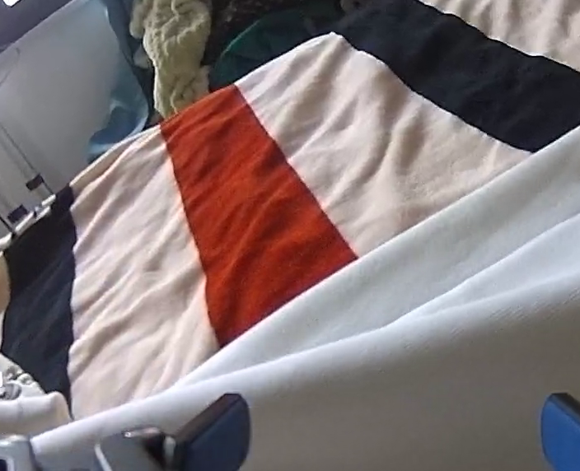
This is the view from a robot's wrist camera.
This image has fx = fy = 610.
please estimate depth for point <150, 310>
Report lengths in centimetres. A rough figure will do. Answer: 41
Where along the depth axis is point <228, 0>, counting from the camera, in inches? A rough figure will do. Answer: 53
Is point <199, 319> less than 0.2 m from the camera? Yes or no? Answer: no
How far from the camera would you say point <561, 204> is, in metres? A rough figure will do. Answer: 0.28
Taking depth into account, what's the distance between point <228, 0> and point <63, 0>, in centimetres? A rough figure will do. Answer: 70
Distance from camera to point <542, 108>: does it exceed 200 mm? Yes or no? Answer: yes
